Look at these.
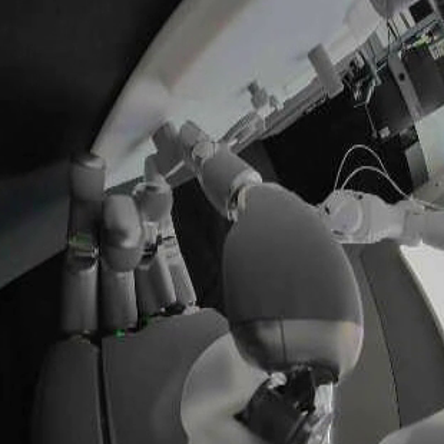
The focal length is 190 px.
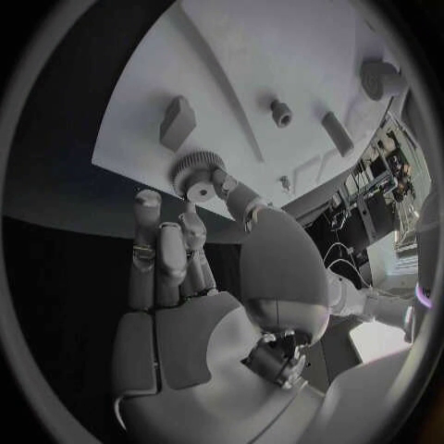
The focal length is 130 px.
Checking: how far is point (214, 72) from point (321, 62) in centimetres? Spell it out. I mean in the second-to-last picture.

Eleven centimetres.

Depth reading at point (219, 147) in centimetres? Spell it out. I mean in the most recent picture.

Eleven centimetres.

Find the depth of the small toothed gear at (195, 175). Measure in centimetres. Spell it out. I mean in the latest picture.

Eleven centimetres.

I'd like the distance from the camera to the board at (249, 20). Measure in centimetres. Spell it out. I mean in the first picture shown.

Six centimetres.

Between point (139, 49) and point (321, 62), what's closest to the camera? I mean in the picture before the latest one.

Point (139, 49).

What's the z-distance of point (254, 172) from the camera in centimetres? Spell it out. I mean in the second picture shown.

Sixteen centimetres.

